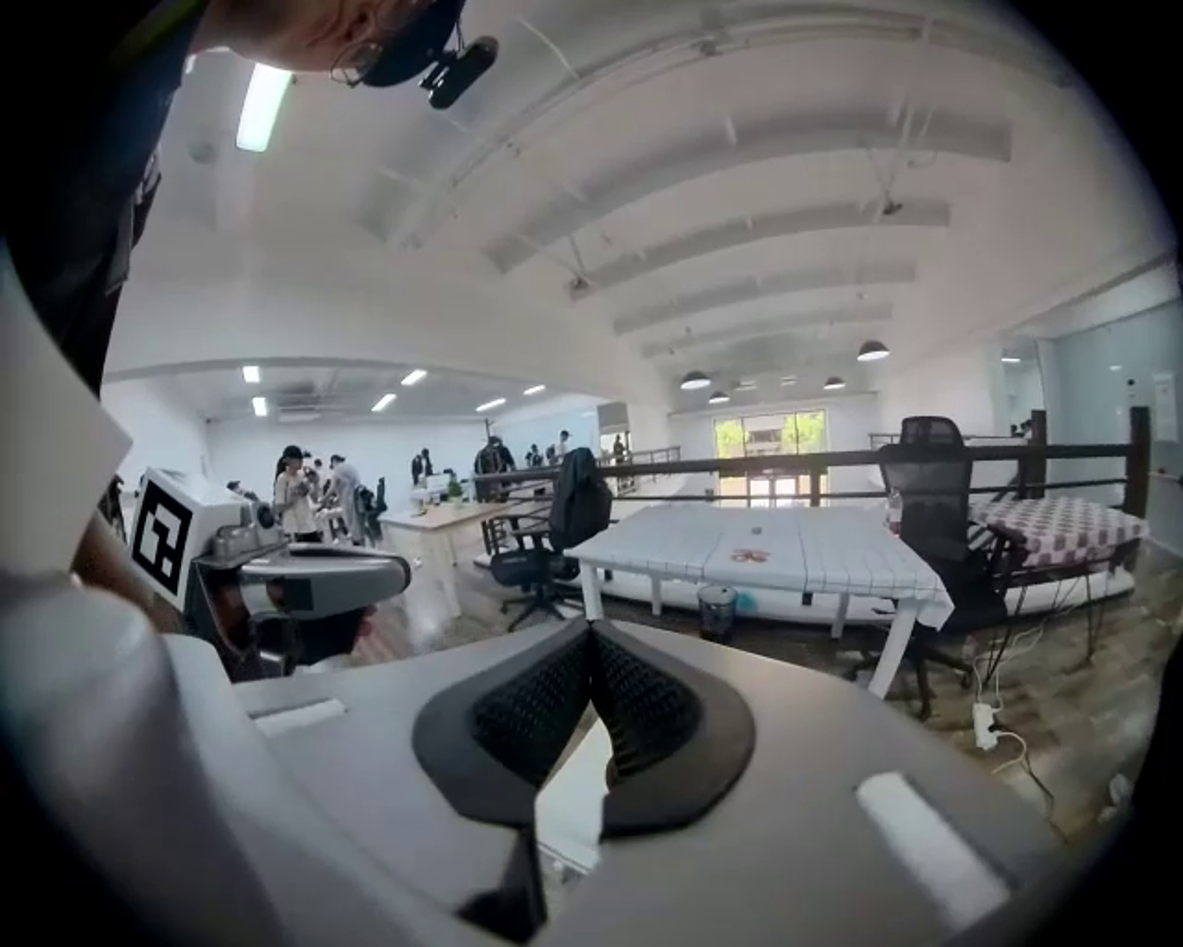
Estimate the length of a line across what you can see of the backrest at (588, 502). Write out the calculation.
Actual size ≈ 36.4 cm
Opposite edges: (554, 496), (611, 506)
Size in pixels = √((611 - 554)² + (506 - 496)²) = 58 px
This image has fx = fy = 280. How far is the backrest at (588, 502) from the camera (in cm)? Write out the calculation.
Distance from the camera = focal length · actual size / size in pixels = 280 · 36.4 / 58 = 175.7 cm
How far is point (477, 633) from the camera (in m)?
1.715
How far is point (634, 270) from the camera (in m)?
3.348
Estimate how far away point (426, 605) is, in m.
2.135
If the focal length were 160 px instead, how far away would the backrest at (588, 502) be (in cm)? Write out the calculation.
Distance from the camera = focal length · actual size / size in pixels = 160 · 36.4 / 58 = 100.4 cm
